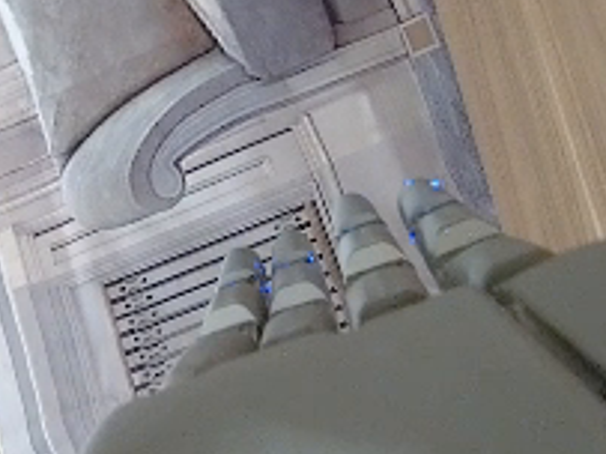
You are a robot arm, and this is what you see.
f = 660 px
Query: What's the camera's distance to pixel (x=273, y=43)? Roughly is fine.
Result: 23 in
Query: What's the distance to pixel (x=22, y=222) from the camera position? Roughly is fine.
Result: 22 in
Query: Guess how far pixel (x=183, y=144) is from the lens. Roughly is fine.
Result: 22 in
